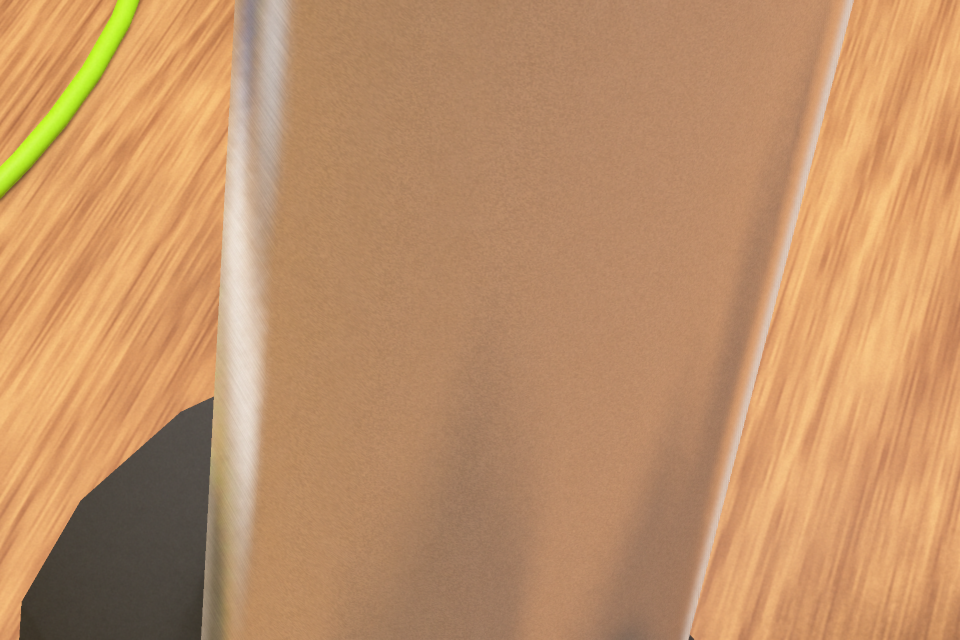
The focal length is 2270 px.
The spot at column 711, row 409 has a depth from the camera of 29.7 centimetres.
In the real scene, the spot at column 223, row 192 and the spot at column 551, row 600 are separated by 34.6 centimetres, point to point.
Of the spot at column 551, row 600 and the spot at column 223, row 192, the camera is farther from the spot at column 223, row 192.
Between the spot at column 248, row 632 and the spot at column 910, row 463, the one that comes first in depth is the spot at column 248, row 632.
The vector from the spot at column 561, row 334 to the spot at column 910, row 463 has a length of 30.4 centimetres.
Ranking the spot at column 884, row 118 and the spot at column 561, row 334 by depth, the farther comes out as the spot at column 884, row 118.
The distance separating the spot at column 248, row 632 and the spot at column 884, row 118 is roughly 37.3 centimetres.
